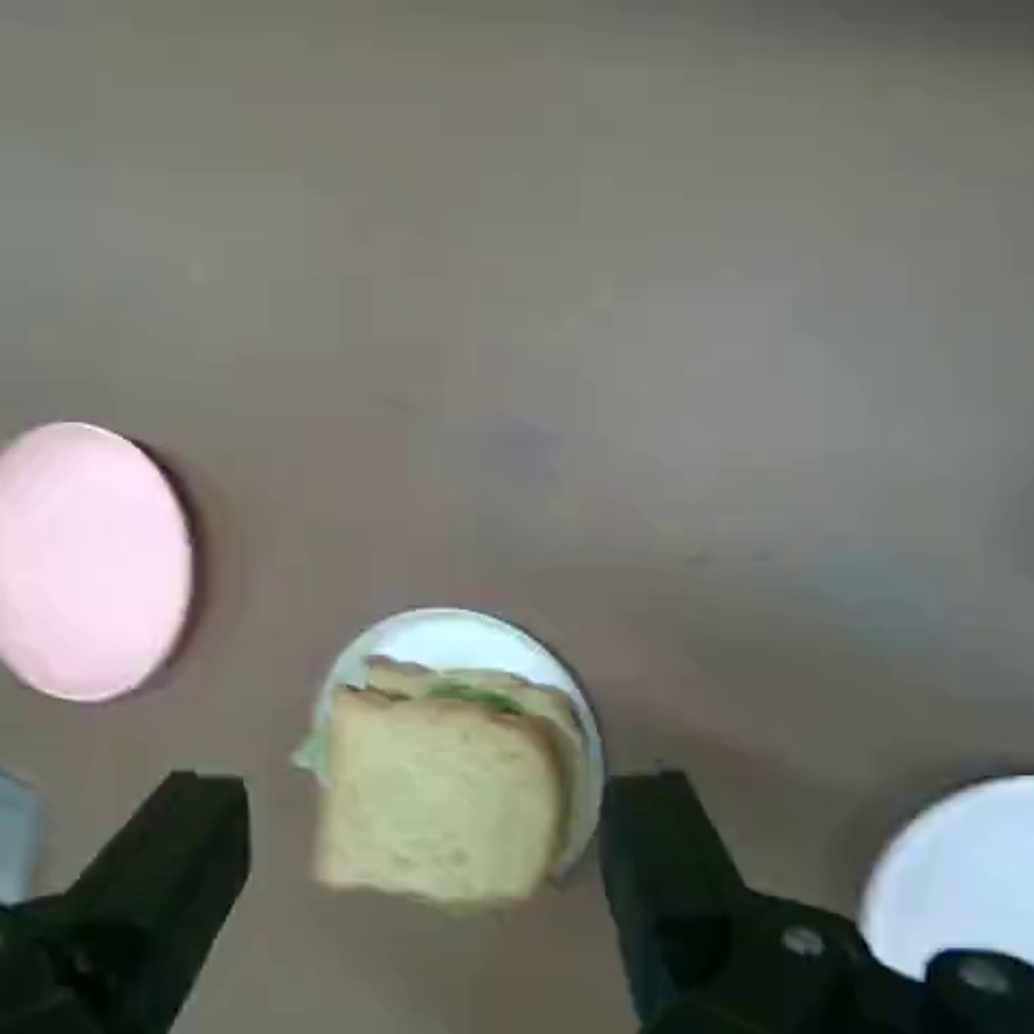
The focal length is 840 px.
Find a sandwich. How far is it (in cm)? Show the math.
Pixel: (446, 798)
Opposite edges: (430, 901), (459, 670)
Apparent size = sqrt((459 - 430)^2 + (901 - 670)^2) = 233 px
Physical size: about 12.8 cm
Distance = focal length * physical size / apparent size = 840 * 12.8 / 233 = 46.1 cm
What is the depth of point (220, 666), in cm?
58.4
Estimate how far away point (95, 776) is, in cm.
62.5
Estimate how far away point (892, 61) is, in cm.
43.1
